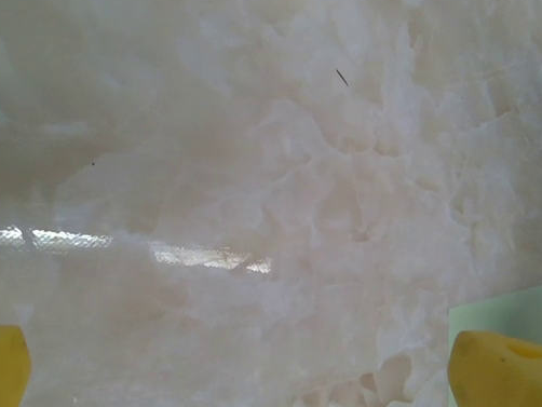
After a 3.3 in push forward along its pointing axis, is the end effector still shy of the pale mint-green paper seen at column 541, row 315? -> Yes
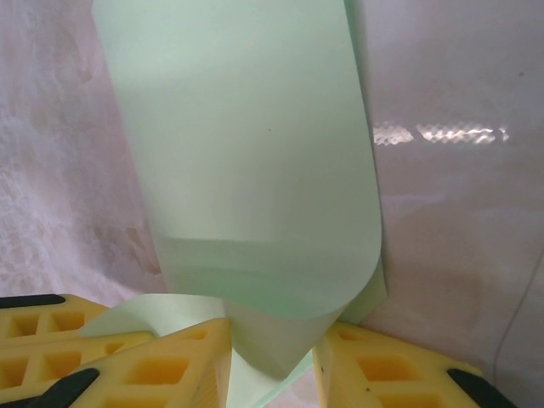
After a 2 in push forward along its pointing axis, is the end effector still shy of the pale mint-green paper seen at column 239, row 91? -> No
